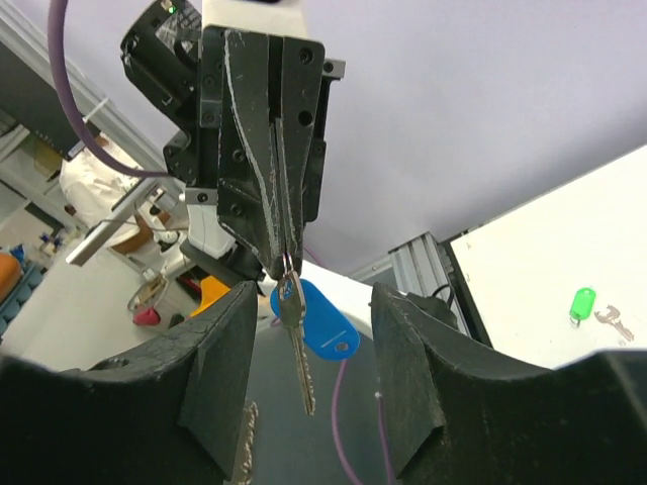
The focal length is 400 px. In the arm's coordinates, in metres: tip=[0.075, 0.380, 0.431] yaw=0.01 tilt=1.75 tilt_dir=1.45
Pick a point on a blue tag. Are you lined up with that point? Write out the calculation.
Blue tag: pixel (321, 321)
Going straight down, the gripper lands: below the image
Gap right in the image ~ -0.016 m
Gap up in the image ~ 0.012 m
Image right, in the arm's axes = (cos(yaw), sin(yaw)) = (cos(0.01), sin(0.01)) = (1.000, 0.010)
Image up, in the arm's axes = (-sin(yaw), cos(yaw)) = (-0.010, 1.000)
Move = gap right * image right + gap up * image up = -0.016 * (1.000, 0.010) + 0.012 * (-0.010, 1.000) = (-0.016, 0.012) m
Goal = tip + move = (0.075, 0.380) + (-0.016, 0.012) = (0.059, 0.392) m
Length of the move = sqrt((-0.016)**2 + 0.012**2) = 0.02000 m
Lined up (within 0.02 m)? 0.02000 >= 0.02, so no
